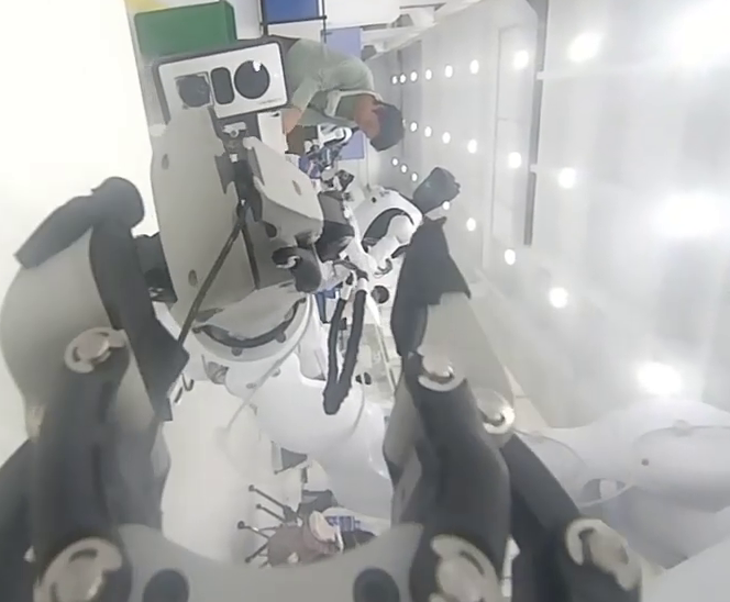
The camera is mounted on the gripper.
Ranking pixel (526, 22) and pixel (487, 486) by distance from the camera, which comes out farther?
pixel (526, 22)
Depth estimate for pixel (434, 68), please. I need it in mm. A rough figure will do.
approx. 5873 millimetres
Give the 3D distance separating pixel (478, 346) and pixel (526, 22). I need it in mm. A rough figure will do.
approx. 6413 millimetres
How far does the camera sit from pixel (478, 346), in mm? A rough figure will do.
approx. 107 millimetres
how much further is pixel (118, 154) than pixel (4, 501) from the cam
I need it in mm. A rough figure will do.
approx. 434 millimetres
